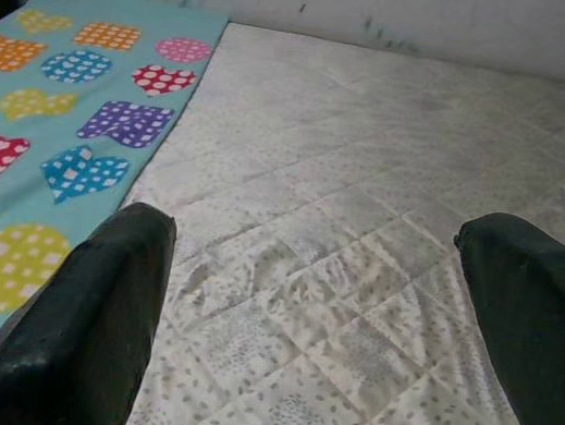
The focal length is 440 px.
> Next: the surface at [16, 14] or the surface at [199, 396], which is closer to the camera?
The surface at [199, 396] is closer.
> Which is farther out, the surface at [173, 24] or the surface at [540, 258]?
The surface at [173, 24] is deeper.
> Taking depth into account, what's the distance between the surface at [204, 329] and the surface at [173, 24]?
roughly 87.9 cm
